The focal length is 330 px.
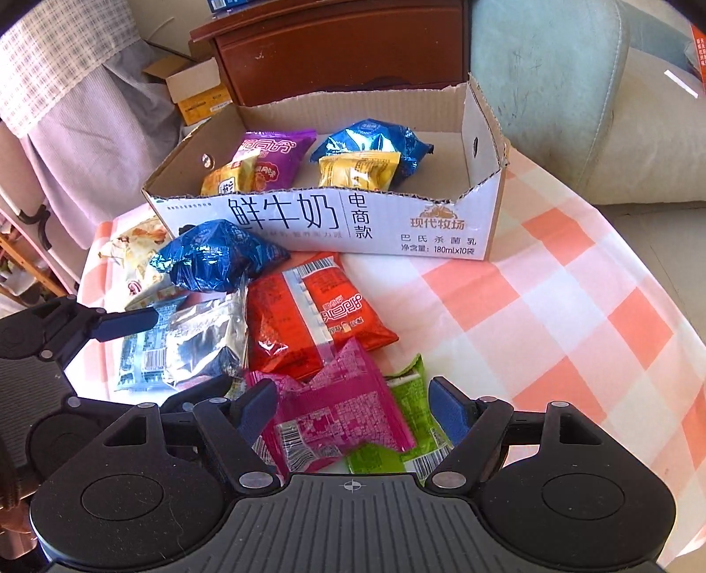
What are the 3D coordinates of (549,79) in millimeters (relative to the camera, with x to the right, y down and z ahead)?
(262, -305, 307)

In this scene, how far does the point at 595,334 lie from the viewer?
0.645 ft

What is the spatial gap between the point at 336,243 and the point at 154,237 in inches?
7.08

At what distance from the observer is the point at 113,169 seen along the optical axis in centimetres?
51.2

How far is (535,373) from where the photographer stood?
0.193 meters

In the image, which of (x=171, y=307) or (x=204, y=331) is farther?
(x=171, y=307)

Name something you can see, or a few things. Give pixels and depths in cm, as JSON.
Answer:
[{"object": "pale blue cushion", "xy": [542, 66], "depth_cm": 30.4}, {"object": "green pack", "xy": [410, 396], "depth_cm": 18.2}, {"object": "magenta pack", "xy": [339, 410], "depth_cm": 15.7}, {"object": "cardboard milk box", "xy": [326, 220], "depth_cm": 22.7}, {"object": "red pack", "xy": [318, 313], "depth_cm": 20.3}, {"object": "checked cloth", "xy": [551, 300], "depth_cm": 21.6}]

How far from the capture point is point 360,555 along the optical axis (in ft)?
0.128

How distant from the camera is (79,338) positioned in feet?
0.458

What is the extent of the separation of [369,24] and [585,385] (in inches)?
22.58

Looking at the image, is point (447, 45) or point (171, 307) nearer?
point (171, 307)

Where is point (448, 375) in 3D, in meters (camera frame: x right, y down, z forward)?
(0.060, 0.045, 0.202)

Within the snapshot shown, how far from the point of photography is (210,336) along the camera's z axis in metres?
0.201

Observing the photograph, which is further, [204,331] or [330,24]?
[330,24]

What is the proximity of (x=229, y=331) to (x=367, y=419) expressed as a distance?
10.1 cm

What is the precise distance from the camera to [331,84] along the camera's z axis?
19.20 inches

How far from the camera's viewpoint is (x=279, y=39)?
1.287ft

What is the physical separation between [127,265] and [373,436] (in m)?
0.256
